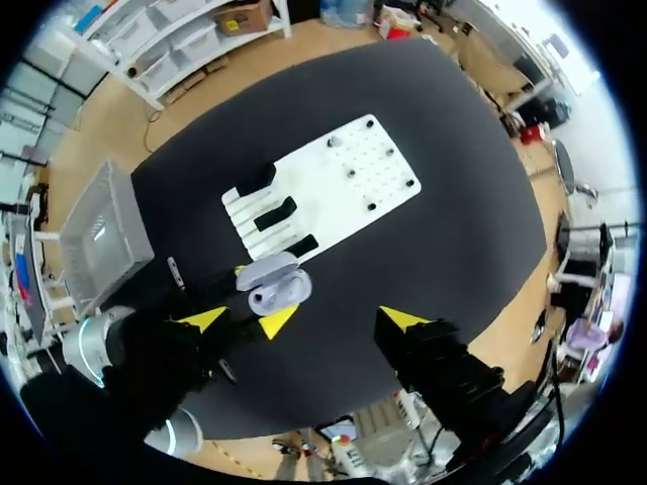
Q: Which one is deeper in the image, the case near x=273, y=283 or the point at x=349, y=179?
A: the point at x=349, y=179
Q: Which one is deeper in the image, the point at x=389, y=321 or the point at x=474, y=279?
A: the point at x=474, y=279
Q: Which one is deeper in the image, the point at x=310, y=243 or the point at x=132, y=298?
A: the point at x=132, y=298
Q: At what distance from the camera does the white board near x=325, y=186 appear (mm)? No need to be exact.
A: 322 millimeters
